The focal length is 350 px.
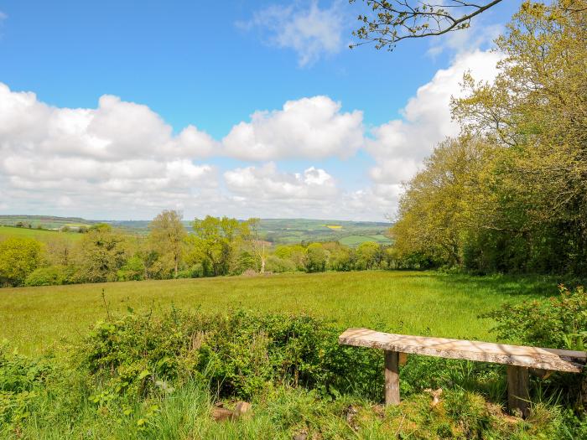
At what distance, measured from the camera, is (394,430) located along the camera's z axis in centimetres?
380

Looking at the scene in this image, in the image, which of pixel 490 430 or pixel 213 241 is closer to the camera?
pixel 490 430

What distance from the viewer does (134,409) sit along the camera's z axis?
4.59m

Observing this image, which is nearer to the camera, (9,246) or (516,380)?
(516,380)

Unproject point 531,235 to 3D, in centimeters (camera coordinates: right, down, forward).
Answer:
(1450, 97, 2123)

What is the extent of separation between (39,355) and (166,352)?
368 cm

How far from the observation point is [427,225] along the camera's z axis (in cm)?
3281

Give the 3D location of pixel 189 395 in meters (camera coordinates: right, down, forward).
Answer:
(-1.39, 2.35, 4.67)

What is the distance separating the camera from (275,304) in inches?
623

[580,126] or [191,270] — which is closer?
[580,126]

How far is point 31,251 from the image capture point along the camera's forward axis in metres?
64.2

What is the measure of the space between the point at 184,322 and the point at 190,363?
98 cm

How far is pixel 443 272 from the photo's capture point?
112 feet

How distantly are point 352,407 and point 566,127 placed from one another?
1409 centimetres

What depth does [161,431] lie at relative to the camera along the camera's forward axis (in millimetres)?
3949

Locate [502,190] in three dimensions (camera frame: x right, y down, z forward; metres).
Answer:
(11.13, -1.56, 18.52)

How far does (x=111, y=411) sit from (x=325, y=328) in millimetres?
3200

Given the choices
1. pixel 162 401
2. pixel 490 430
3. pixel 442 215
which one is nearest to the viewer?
pixel 490 430

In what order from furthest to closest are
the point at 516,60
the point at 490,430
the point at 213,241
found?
1. the point at 213,241
2. the point at 516,60
3. the point at 490,430

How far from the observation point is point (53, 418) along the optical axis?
14.9 feet

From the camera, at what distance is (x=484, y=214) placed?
1980cm

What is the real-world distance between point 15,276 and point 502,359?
78.6m

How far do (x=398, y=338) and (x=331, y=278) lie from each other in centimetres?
2957
